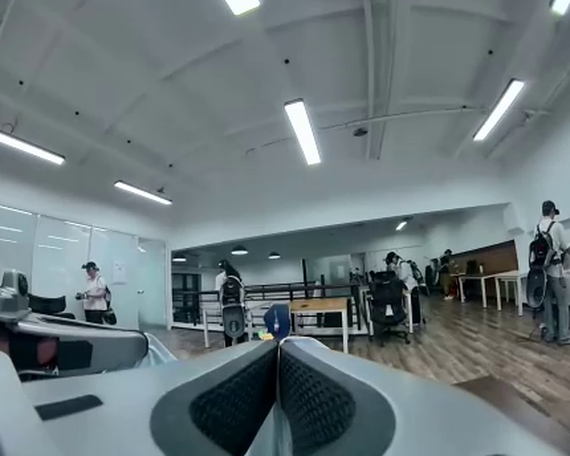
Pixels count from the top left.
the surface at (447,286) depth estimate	15.4 feet
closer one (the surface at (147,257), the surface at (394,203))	The surface at (394,203)
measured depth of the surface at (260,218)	14.0 feet
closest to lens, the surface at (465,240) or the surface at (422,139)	The surface at (422,139)
